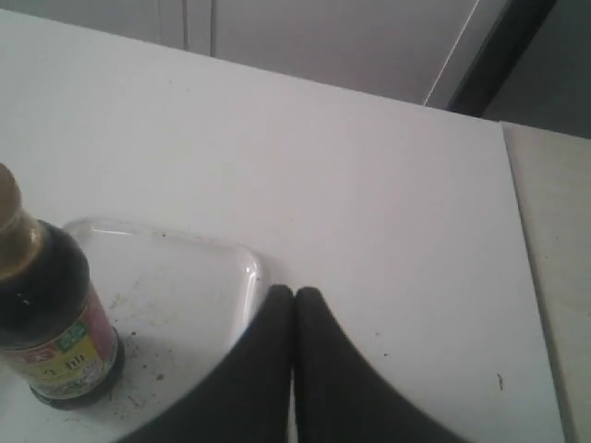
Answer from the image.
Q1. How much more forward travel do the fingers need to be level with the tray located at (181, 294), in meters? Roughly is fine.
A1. 0.26 meters

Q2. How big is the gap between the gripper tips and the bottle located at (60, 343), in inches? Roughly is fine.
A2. 8 inches

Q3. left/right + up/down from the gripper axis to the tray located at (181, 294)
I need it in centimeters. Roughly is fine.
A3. Left: 10 centimeters / down: 15 centimeters

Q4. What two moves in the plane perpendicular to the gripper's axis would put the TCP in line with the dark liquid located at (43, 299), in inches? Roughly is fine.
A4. Left: 5 inches / down: 2 inches

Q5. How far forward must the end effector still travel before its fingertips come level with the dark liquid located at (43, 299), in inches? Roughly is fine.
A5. 4 inches

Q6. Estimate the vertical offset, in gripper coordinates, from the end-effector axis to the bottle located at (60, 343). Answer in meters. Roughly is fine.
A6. Down: 0.09 meters

